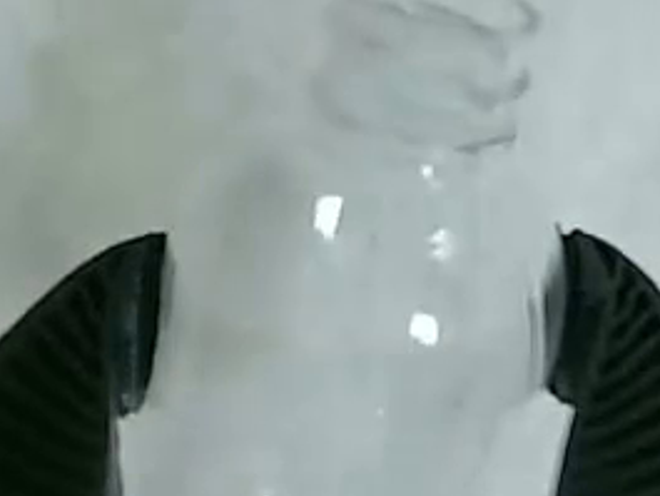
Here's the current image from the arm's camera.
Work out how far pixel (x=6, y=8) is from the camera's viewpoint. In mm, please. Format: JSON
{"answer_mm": 171}
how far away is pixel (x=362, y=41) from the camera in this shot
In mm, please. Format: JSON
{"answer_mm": 169}
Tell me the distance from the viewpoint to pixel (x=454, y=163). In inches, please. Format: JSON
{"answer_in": 6.9}
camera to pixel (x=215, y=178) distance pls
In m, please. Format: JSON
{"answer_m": 0.180}
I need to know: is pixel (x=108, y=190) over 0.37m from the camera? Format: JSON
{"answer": false}
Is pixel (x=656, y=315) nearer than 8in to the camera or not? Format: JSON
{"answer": true}
